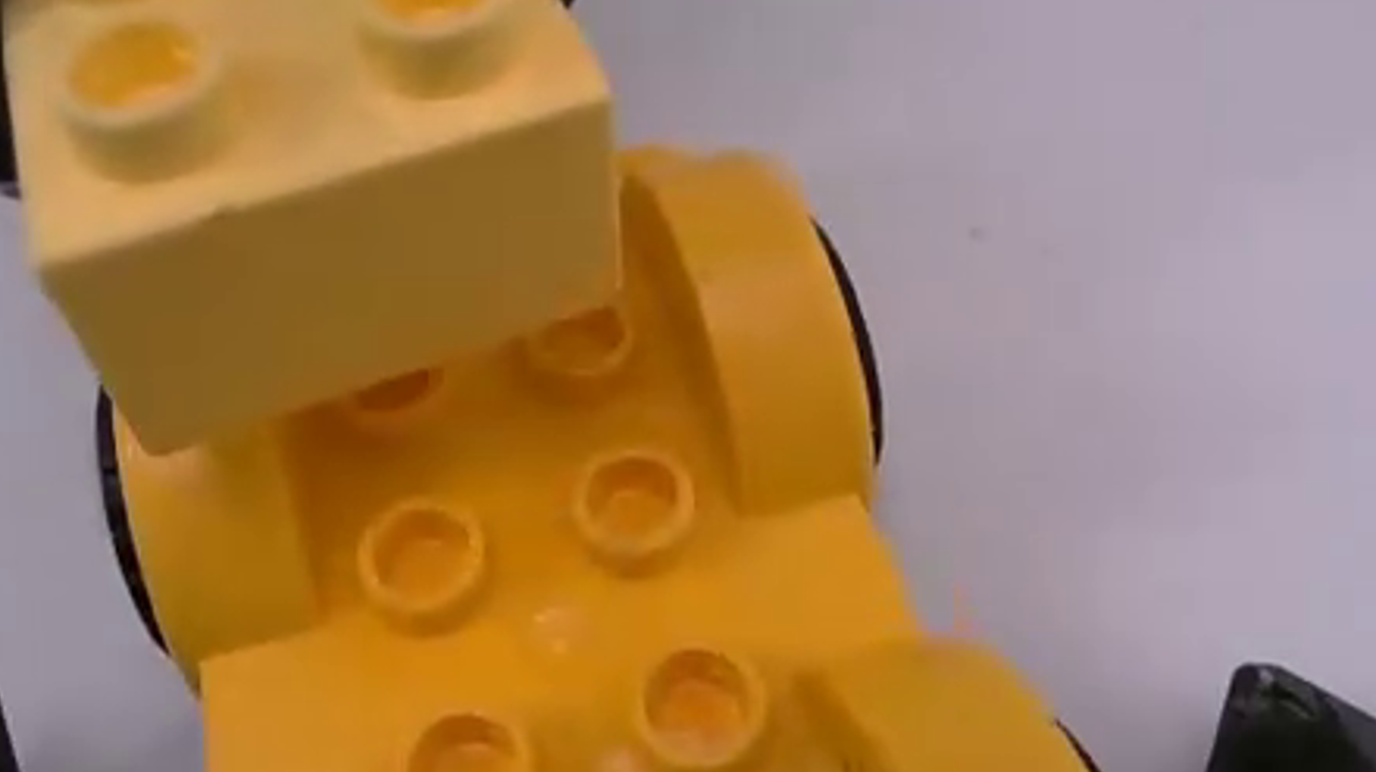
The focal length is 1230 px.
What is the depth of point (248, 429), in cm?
8.2
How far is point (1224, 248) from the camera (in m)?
0.137
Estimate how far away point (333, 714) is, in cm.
8.0
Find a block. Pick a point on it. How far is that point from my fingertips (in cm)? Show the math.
Where the fingertips would meet: pixel (616, 745), depth: about 9.5 cm
Block: pixel (308, 92), depth: about 6.9 cm
Ahead = object depth - fingertip depth = 6.9 - 9.5 = -2.6 cm
Right of the fingertips: about -1.8 cm
Down from the fingertips: about -4.6 cm
Straight-line distance = sqrt(ahead^2 + right^2 + down^2) = sqrt((-2.6)^2 + (-1.8)^2 + (-4.6)^2) = 5.6 cm
